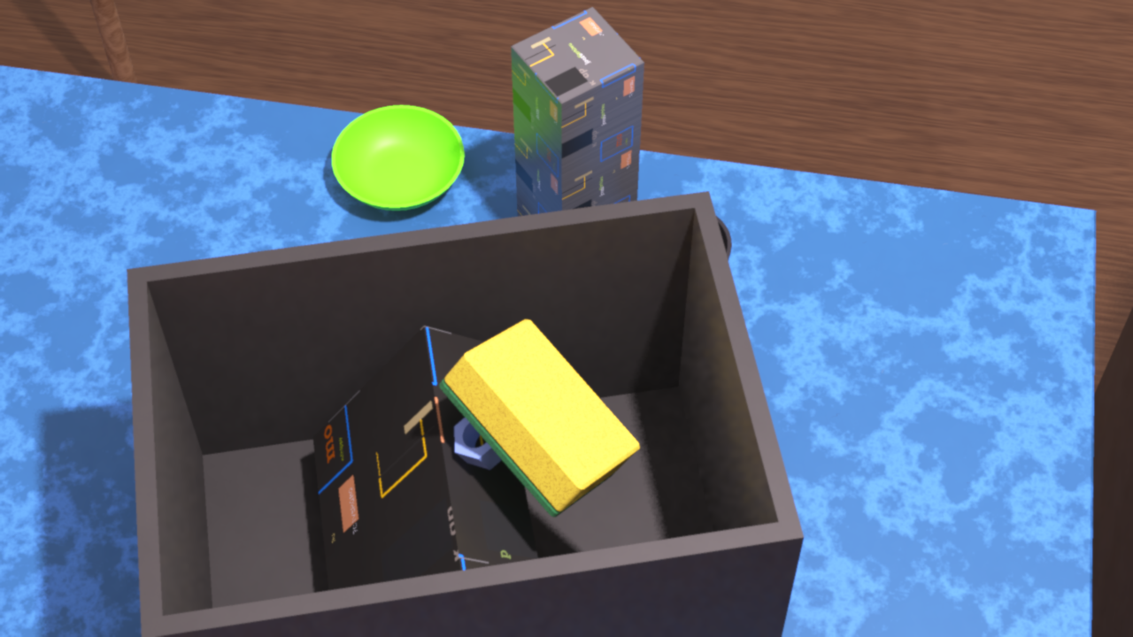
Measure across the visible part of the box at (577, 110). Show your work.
Actual size ≈ 9.6 cm
Edge pixels: (513, 113), (640, 108)
Apparent size = √((640 - 513)² + (113 - 108)²) = 127 px
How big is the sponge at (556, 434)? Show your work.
Actual size ≈ 11.3 cm
Edge pixels: (479, 346), (599, 484)
Apparent size = √((599 - 479)² + (484 - 346)²) = 183 px
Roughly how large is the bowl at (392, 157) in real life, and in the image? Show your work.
Actual size ≈ 10.6 cm
Edge pixels: (332, 157), (463, 157)
Apparent size = 463 - 332 = 131 px
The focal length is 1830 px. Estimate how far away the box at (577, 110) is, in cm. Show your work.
Depth = focal length · actual size / apparent size = 1830 · 9.6 / 127 = 138.3 cm
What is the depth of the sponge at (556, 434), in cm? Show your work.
Depth = focal length · actual size / apparent size = 1830 · 11.3 / 183 = 113.0 cm
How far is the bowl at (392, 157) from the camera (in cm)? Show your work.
Depth = focal length · actual size / apparent size = 1830 · 10.6 / 131 = 148.1 cm
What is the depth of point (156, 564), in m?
1.05
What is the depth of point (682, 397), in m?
1.36
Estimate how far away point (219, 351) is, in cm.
123.7
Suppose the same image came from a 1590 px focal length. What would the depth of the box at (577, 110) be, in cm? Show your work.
Depth = focal length · actual size / apparent size = 1590 · 9.6 / 127 = 120.2 cm
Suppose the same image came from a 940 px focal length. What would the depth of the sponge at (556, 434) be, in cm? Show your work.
Depth = focal length · actual size / apparent size = 940 · 11.3 / 183 = 58.0 cm
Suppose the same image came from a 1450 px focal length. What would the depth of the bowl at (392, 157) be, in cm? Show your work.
Depth = focal length · actual size / apparent size = 1450 · 10.6 / 131 = 117.3 cm
